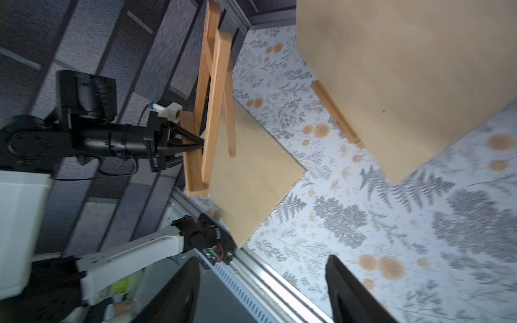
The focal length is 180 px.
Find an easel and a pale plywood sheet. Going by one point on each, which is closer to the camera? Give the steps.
Easel: at (194, 185), depth ~ 32.3 cm
Pale plywood sheet: at (254, 178), depth ~ 56.5 cm
Compare the depths: 32.3 < 56.5
Closer to the camera: easel
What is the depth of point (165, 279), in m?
0.677
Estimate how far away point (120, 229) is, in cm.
67.6
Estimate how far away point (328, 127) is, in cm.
48.5
